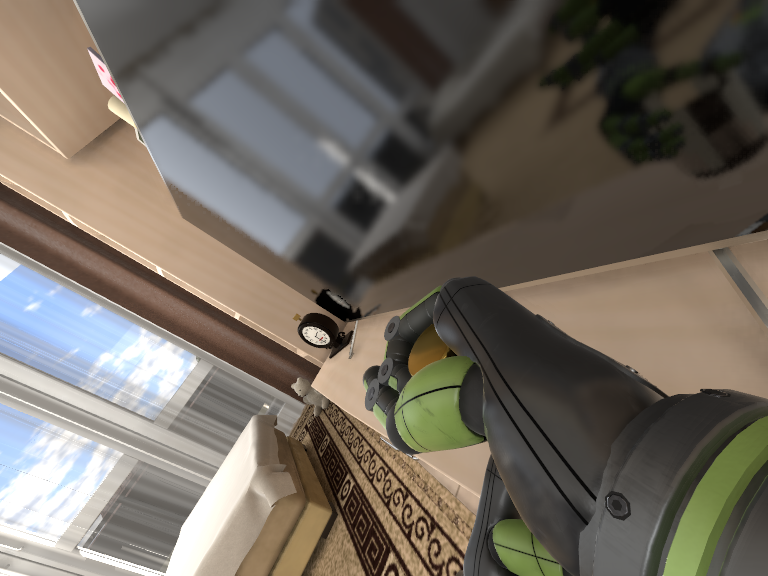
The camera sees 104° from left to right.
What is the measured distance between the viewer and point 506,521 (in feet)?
0.660

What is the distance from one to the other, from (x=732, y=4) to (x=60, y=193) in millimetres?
1569

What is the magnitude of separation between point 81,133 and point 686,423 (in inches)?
60.01

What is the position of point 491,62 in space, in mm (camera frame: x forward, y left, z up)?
(207, -74, 155)

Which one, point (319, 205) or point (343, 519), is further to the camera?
point (343, 519)

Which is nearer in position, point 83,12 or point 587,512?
point 587,512

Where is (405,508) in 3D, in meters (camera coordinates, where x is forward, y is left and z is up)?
(0.916, -0.065, -0.672)

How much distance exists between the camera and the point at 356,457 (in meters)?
1.320

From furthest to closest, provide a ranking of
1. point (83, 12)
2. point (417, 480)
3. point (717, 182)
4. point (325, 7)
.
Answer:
point (417, 480), point (83, 12), point (325, 7), point (717, 182)

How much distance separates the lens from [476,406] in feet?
0.292

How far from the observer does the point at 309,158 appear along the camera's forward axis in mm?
393

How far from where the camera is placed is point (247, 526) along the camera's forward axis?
40.64 inches

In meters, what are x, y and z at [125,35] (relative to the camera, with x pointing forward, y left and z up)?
(0.361, 0.310, 0.303)

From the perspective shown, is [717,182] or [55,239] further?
[55,239]

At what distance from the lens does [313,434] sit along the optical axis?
1.905 m

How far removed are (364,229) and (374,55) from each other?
258 mm

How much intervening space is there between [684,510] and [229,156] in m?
0.586

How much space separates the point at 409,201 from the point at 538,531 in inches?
13.53

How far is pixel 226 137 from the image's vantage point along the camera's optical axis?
444mm

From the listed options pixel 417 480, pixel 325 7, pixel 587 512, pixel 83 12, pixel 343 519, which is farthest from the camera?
pixel 343 519

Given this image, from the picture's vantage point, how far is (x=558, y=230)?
0.988 ft

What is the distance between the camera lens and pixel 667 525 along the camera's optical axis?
0.046 metres

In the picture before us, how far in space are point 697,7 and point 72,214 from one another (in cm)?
152.2
